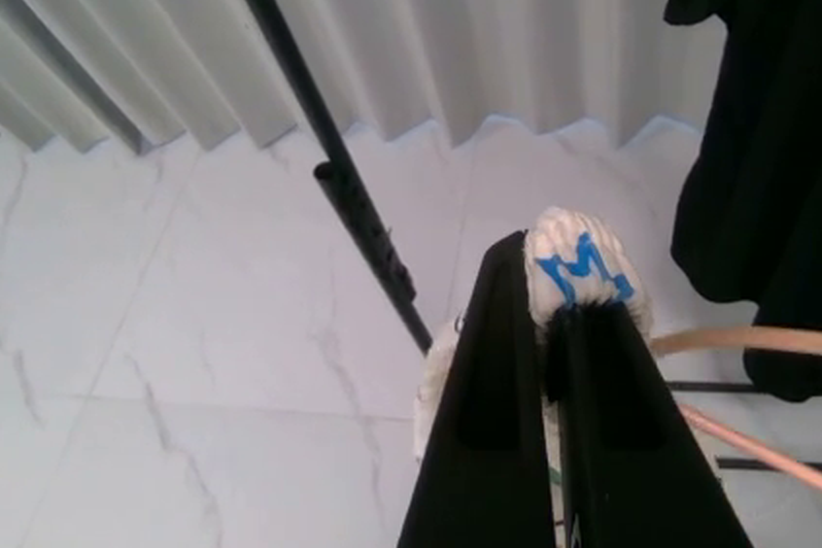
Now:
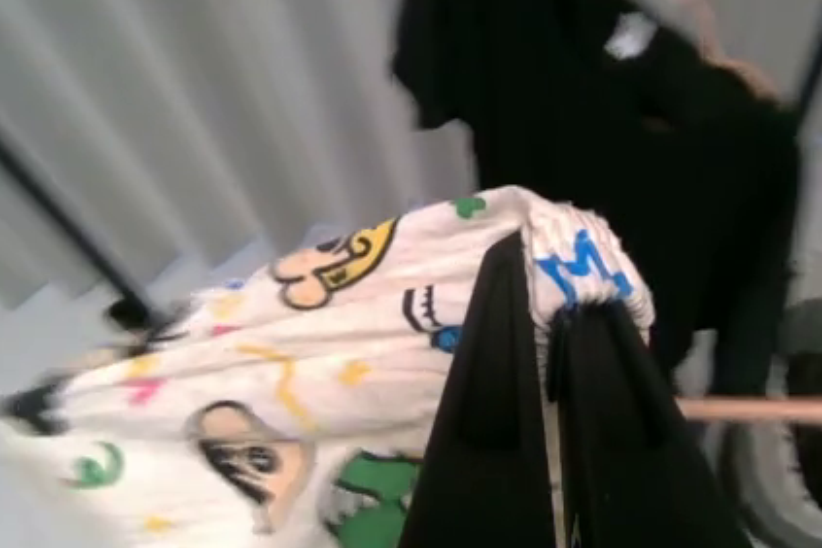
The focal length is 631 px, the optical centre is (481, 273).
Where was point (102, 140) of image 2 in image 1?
out of view
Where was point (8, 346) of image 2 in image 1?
[199, 183]
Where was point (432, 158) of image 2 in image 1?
[636, 60]
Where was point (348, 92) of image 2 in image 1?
out of view
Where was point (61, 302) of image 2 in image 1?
[247, 149]
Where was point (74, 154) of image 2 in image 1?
[281, 4]
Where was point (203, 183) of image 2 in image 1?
[395, 52]
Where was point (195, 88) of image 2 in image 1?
out of view
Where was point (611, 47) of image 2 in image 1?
out of view
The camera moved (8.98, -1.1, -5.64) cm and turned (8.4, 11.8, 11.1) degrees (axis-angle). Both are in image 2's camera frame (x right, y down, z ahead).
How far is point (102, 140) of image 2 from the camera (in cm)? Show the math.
Match in image 1: out of view, so can't triangulate
Depth by eye: about 131.6 cm
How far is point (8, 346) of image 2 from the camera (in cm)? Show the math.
Match in image 1: (199, 183)
Lens distortion: too large to triangulate
Depth by eye: about 154.3 cm
